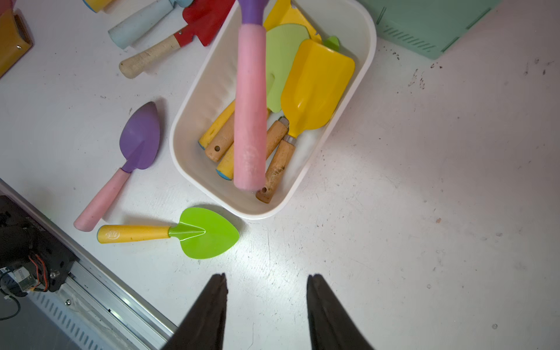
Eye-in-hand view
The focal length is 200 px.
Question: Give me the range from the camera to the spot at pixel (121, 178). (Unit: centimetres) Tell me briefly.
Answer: 31.2 centimeters from the camera.

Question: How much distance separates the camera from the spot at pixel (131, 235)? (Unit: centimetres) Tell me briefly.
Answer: Roughly 29.0 centimeters.

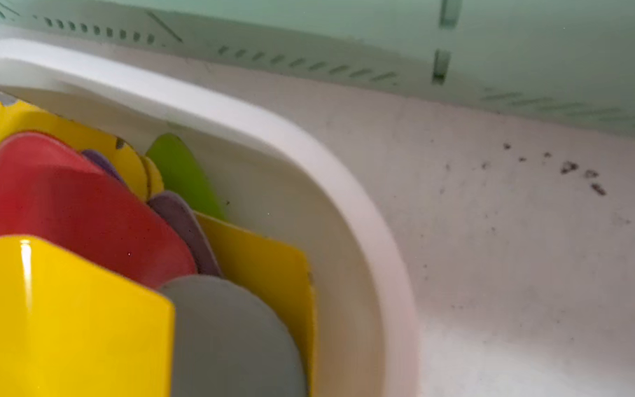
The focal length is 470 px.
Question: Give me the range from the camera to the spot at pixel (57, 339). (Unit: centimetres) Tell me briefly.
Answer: 9.8 centimeters from the camera.

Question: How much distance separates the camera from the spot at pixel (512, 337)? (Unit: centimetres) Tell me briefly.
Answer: Roughly 15.3 centimeters.

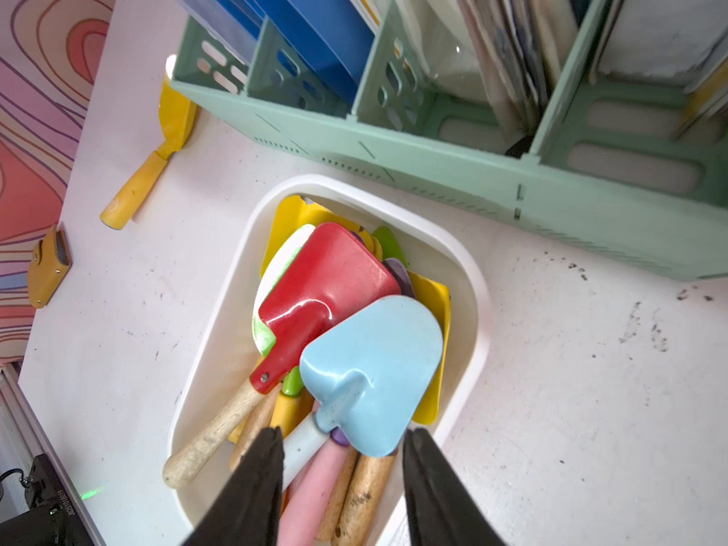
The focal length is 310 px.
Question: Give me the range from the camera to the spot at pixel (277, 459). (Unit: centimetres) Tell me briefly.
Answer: 9.0 centimeters from the camera.

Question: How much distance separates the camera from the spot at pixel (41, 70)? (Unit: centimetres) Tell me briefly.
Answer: Roughly 43.6 centimeters.

